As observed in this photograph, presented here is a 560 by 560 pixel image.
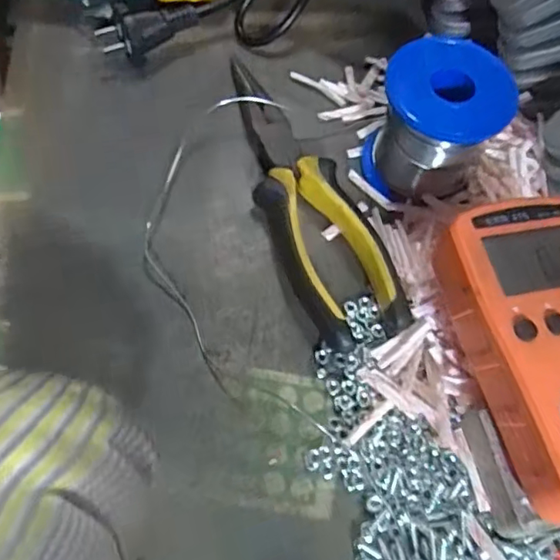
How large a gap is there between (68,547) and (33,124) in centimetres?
23.5

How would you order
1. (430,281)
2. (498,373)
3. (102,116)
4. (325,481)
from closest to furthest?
(498,373), (325,481), (430,281), (102,116)

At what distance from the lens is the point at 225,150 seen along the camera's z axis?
313 millimetres

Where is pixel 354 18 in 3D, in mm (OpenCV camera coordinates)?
(49, -172, 368)

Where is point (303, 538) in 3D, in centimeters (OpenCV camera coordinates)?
(1.0, 10.7, 23.3)

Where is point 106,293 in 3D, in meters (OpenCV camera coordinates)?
(-0.082, 0.007, 0.269)

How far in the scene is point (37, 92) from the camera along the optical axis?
0.32 metres

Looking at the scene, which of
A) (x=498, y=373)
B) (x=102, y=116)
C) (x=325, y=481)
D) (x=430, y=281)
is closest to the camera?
(x=498, y=373)

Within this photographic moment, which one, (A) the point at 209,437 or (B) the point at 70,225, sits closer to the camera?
(A) the point at 209,437

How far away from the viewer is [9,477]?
15.4 cm

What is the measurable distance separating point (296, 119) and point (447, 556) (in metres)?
0.23

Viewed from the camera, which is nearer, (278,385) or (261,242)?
(278,385)

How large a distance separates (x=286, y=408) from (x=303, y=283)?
6.2 centimetres

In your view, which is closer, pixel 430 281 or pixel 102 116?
pixel 430 281

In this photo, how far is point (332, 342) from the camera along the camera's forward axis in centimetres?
26.8

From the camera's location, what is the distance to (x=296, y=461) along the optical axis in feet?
0.81

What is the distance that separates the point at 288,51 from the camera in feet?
1.14

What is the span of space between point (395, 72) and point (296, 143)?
0.07 m

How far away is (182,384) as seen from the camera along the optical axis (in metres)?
0.25

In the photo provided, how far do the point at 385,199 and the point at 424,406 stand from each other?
11.4 centimetres

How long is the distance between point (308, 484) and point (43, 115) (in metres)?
0.24

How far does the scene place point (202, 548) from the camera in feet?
0.74

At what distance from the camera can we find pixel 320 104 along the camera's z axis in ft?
1.08
